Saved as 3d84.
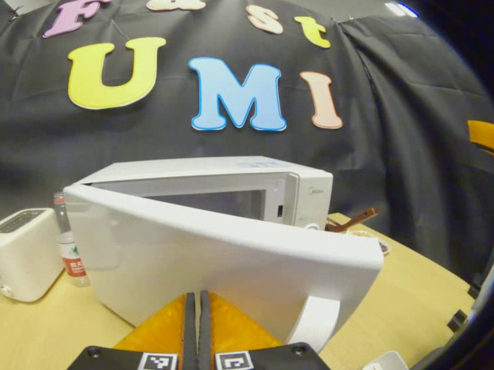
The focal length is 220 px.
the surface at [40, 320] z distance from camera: 170 mm.
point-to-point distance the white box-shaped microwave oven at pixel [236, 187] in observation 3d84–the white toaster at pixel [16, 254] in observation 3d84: 433 mm.
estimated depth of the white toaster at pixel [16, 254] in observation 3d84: 194 mm.
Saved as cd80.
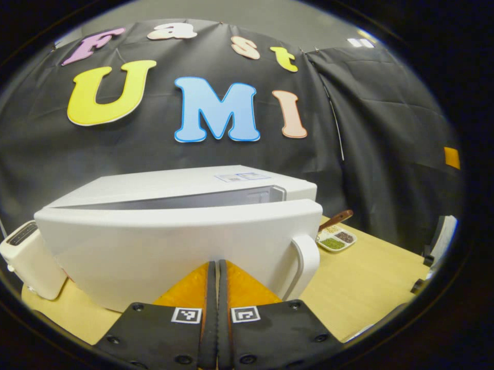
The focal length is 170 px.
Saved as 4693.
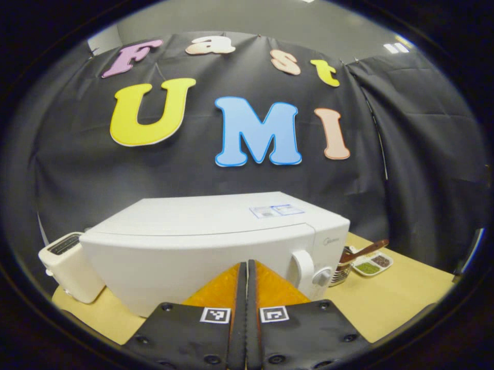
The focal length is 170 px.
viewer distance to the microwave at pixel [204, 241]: 176 mm.
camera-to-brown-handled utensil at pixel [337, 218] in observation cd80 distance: 359 mm.
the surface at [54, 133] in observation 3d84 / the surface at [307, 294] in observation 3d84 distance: 742 mm.
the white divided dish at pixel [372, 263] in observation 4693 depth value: 378 mm.
